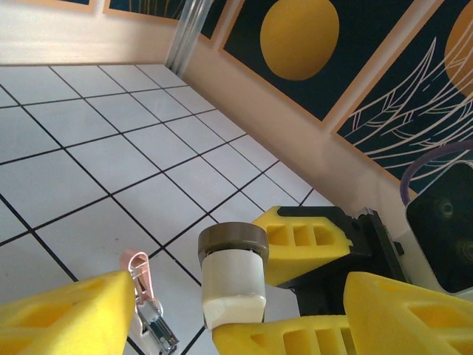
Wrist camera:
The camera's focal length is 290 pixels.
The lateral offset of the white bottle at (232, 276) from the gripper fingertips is 0.1 inches left.
